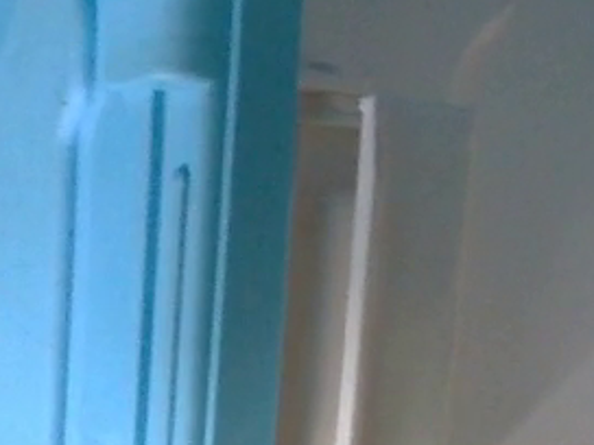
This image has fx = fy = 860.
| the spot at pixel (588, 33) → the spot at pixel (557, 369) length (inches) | 2.7 |
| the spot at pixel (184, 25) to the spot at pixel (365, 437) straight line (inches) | 3.0 |
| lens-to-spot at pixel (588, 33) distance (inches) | 7.1 |
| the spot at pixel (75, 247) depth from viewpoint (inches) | 6.1 |
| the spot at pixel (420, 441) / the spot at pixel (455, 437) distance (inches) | 0.5 |
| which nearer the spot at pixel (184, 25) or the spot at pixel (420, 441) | spot at pixel (184, 25) |
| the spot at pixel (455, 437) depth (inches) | 6.4 |
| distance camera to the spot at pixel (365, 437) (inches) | 5.7 |
